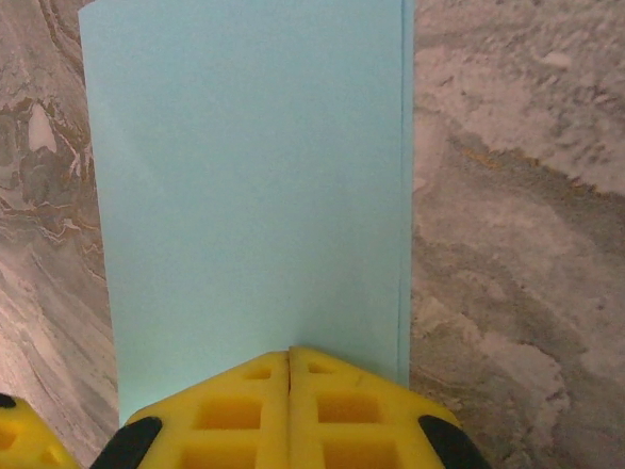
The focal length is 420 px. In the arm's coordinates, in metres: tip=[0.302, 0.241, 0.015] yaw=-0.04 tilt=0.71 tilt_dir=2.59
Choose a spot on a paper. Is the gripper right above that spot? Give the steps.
Paper: at (249, 79)
Going straight down, the gripper lands at: (296, 366)
Offset right in the image ≈ -0.010 m
Offset up in the image ≈ 0.066 m
Image right, in the arm's axes = (cos(yaw), sin(yaw)) = (cos(-0.04), sin(-0.04)) = (0.999, -0.040)
Image up, in the arm's axes = (-sin(yaw), cos(yaw)) = (0.040, 0.999)
Move = offset right · image right + offset up · image up = -0.010 · (0.999, -0.040) + 0.066 · (0.040, 0.999) = (-0.007, 0.066) m
Target = tip + move = (0.302, 0.241) + (-0.007, 0.066) = (0.295, 0.307) m
Distance to move = √((-0.007)² + 0.066²) = 0.066 m
Lined up (within 0.02 m)? 0.066 ≥ 0.02, so no
